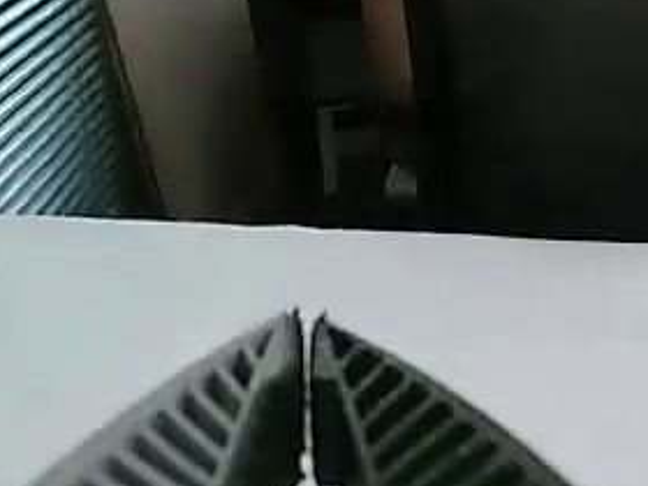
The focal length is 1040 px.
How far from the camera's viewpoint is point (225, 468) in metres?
0.107

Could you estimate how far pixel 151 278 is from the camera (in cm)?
56.4

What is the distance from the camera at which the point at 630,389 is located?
45.8 cm

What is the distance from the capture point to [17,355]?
0.523 m

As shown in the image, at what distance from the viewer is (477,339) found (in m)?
0.498

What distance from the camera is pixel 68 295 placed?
22.07 inches

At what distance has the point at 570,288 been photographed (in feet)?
1.713

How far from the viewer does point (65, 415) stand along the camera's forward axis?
0.484 meters

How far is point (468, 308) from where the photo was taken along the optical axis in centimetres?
51.8

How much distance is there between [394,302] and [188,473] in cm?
42.4

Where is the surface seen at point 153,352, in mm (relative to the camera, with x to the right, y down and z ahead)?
(-81, 52, 512)

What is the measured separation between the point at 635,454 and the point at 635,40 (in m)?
0.407

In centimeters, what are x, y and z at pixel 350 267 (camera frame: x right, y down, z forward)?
(1.4, 1.3, 55.4)

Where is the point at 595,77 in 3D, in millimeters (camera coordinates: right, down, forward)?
(208, -126, 785)
